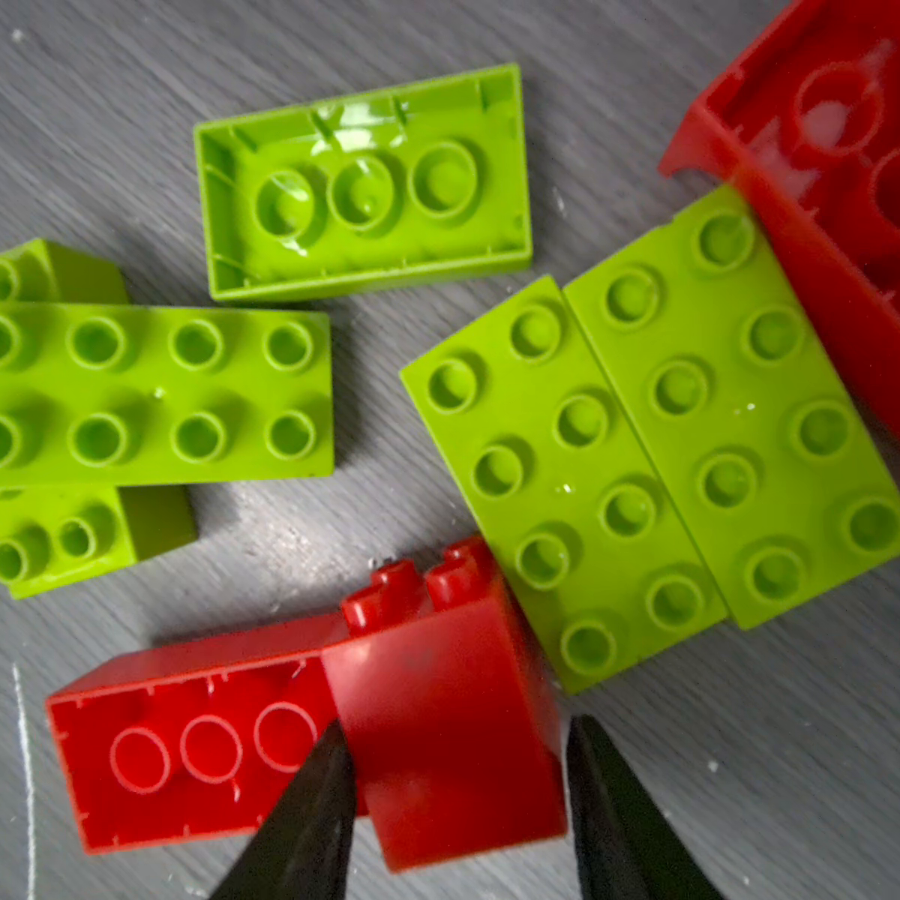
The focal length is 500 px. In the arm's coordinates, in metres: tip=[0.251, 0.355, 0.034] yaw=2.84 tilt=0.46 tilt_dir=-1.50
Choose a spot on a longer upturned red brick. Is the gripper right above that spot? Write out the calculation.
Longer upturned red brick: pixel (190, 749)
Where the gripper would land: (461, 742)
Gap right in the picture ≈ -0.054 m
Gap up in the picture ≈ -0.005 m
Picture right, in the arm's axes = (cos(yaw), sin(yaw)) = (cos(2.84), sin(2.84)) = (-0.955, 0.297)
Picture up, in the arm's axes = (-sin(yaw), cos(yaw)) = (-0.297, -0.955)
Move = gap right * picture right + gap up * picture up = -0.054 * (-0.955, 0.297) + (-0.005) * (-0.297, -0.955) = (0.053, -0.011) m
New position = tip + move = (0.251, 0.355) + (0.053, -0.011) = (0.304, 0.344) m
Distance to move = sqrt(0.053^2 + (-0.011)^2) = 0.054 m
Lined up (within 0.02 m)? 0.054 >= 0.02, so no
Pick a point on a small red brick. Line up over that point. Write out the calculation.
Small red brick: pixel (448, 724)
Where the gripper would land: (461, 742)
Gap right in the picture ≈ 0.000 m
Gap up in the picture ≈ 0.009 m
Picture right, in the arm's axes = (cos(yaw), sin(yaw)) = (cos(2.84), sin(2.84)) = (-0.955, 0.297)
Picture up, in the arm's axes = (-sin(yaw), cos(yaw)) = (-0.297, -0.955)
Move = gap right * picture right + gap up * picture up = 0.000 * (-0.955, 0.297) + 0.009 * (-0.297, -0.955) = (-0.003, -0.009) m
New position = tip + move = (0.251, 0.355) + (-0.003, -0.009) = (0.248, 0.346) m
Distance to move = sqrt((-0.003)^2 + (-0.009)^2) = 0.009 m
Lined up already (within 0.02 m)? 0.009 < 0.02, so yes
